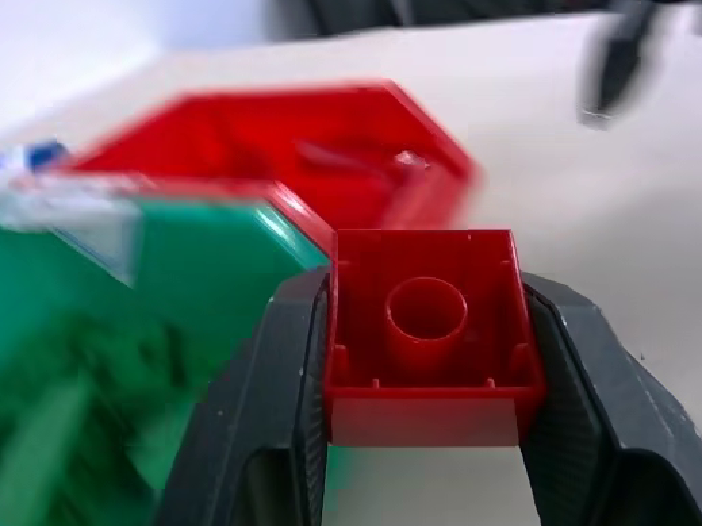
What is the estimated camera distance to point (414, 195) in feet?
0.842

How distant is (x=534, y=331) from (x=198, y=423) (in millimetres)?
49

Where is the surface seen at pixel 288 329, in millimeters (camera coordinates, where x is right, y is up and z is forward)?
(-9, -9, 74)

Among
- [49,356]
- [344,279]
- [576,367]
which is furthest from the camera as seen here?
[49,356]

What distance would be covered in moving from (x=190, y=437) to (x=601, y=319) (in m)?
0.056

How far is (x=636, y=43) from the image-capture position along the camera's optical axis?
0.676ft

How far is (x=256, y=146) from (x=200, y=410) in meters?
0.285

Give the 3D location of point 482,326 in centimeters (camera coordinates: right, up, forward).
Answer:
(2.3, -1.1, 9.1)

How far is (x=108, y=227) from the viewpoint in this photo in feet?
0.731

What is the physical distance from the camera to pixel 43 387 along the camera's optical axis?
0.750ft

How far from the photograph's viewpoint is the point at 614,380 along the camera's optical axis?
6.3 cm

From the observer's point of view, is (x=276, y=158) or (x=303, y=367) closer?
(x=303, y=367)

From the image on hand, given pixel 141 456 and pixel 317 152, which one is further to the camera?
pixel 317 152

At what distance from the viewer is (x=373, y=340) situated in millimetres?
93

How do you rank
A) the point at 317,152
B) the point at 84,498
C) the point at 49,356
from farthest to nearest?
the point at 317,152
the point at 49,356
the point at 84,498

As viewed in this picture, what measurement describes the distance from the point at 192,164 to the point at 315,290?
0.265 m

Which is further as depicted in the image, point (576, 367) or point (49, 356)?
point (49, 356)

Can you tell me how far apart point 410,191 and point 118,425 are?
0.530 feet

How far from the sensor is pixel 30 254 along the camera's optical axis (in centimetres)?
23.7

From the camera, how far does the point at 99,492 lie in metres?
0.186

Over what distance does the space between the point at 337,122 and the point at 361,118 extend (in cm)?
1.6

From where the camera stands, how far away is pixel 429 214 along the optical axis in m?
0.253

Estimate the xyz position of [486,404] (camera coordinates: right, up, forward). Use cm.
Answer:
(1.9, -2.0, 7.3)
